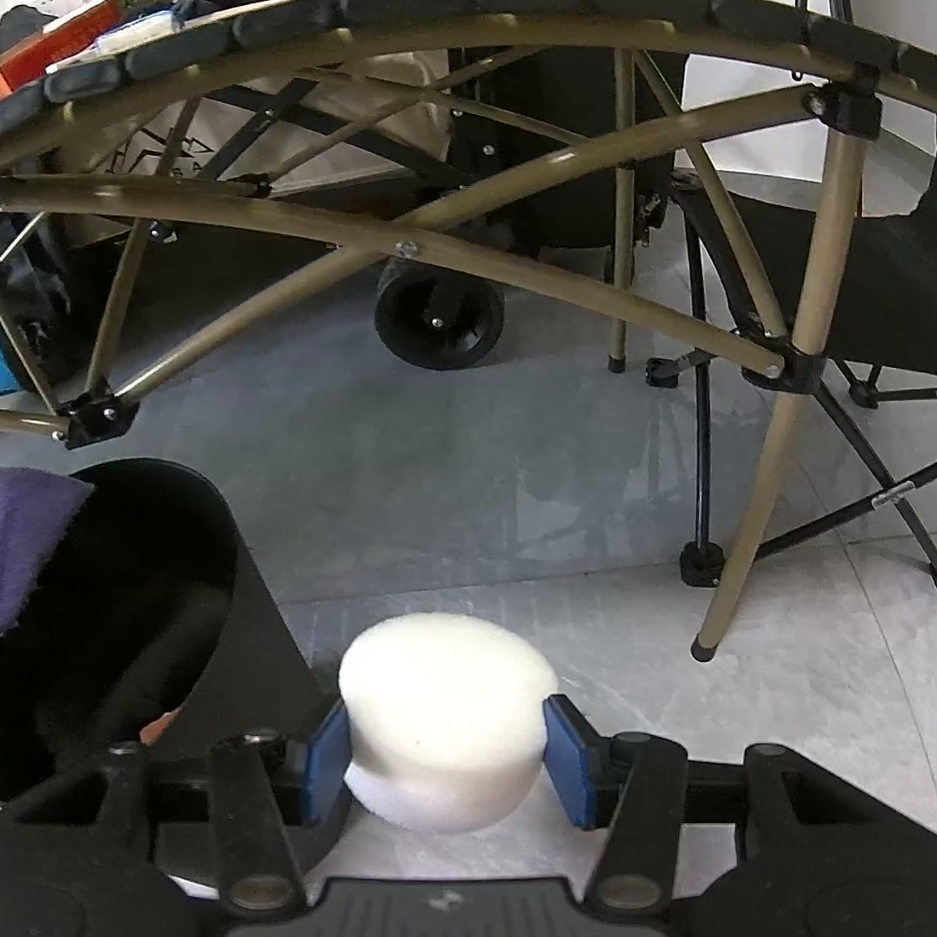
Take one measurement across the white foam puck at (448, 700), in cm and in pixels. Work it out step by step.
True span ≈ 5.4 cm
Edge pixels: (448, 614), (448, 831)
Span in the image = 831 - 614 = 217 px
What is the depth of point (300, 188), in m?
0.652
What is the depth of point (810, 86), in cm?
17.3
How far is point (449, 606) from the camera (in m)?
0.591
